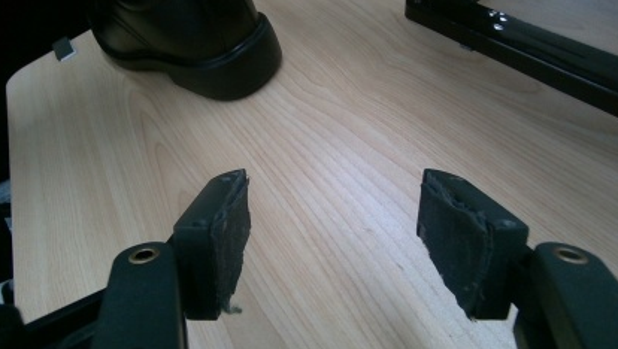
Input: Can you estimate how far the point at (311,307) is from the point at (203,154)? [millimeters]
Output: Approximately 137 mm.
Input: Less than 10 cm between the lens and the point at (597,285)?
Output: Yes.
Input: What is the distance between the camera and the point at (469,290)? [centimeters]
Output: Approximately 7.5 cm.
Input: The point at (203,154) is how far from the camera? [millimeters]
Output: Approximately 240 mm.
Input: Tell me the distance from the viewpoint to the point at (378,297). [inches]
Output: Approximately 6.3 in.
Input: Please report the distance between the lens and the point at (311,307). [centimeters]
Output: Approximately 16.4 cm.
